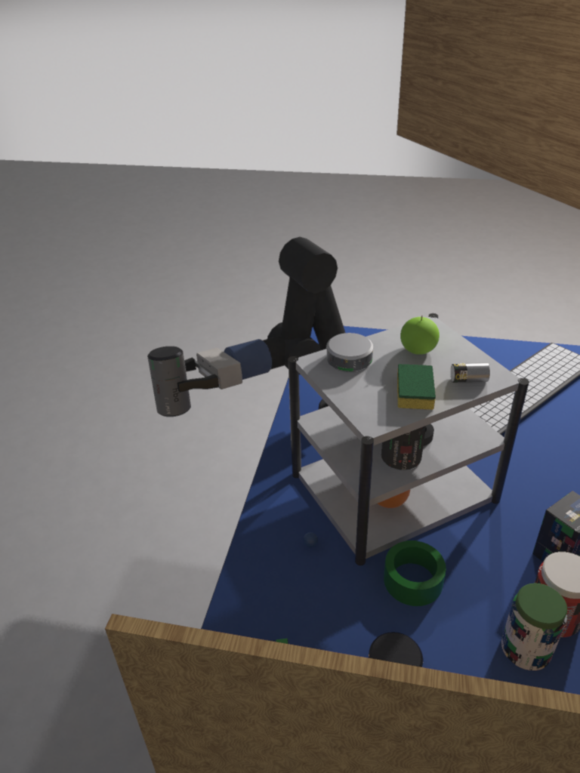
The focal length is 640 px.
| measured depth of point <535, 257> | 4.10 m. |
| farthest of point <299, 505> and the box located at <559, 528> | Point <299, 505>. |
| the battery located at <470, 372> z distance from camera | 1.10 m. |
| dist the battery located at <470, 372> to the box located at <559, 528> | 0.31 m. |
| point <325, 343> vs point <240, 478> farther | Point <240, 478>. |
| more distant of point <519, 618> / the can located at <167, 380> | The can located at <167, 380>. |
